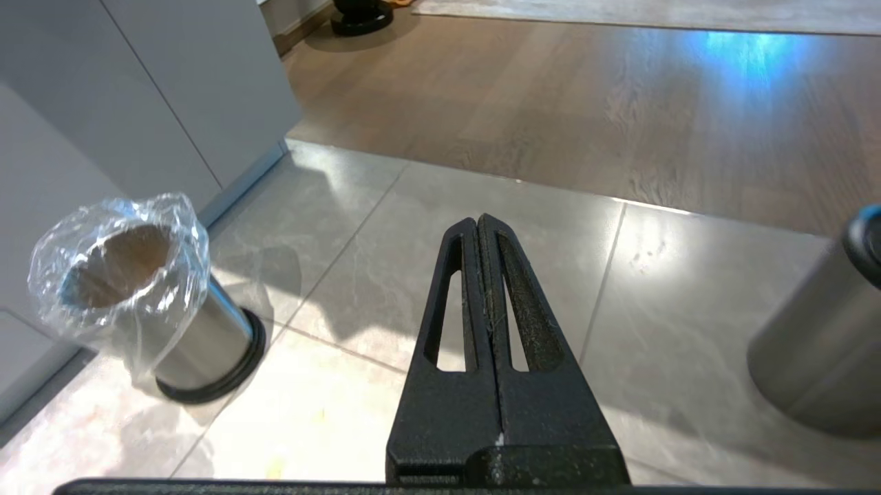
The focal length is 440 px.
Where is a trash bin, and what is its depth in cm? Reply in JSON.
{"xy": [133, 300], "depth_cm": 64.5}
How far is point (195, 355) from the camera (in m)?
0.771
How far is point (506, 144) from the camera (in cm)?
123.4
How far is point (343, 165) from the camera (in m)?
1.258
